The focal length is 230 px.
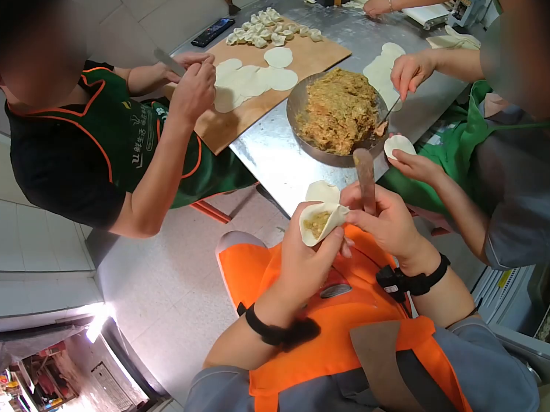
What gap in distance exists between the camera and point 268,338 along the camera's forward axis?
0.281 metres

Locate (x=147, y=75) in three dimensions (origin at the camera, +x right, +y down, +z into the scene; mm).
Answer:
(-332, -340, 445)

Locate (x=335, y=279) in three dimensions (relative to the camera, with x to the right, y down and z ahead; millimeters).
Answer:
(123, 151, 437)

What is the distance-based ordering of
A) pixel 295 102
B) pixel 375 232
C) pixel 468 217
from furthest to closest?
pixel 295 102
pixel 468 217
pixel 375 232

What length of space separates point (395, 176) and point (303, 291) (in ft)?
1.538

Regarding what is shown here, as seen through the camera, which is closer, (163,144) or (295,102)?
(163,144)

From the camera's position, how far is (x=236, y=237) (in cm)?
69.5

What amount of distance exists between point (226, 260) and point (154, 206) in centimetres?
29.8

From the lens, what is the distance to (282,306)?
0.912ft

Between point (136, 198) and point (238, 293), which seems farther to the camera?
point (238, 293)

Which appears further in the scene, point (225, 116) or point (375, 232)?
point (225, 116)

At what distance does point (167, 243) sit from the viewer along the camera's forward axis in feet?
3.771

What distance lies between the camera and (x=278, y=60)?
523mm

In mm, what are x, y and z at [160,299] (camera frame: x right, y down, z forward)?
(-663, 532, 1097)

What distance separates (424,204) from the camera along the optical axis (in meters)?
0.522

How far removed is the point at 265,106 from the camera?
51.3 centimetres

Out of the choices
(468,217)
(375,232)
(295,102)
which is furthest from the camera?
(295,102)

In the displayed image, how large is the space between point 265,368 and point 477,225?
44.9 centimetres

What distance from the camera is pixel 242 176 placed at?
77.5 centimetres

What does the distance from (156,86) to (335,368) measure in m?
0.678

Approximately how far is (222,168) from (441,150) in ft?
2.041

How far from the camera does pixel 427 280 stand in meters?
0.266

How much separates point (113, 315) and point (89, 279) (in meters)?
0.314
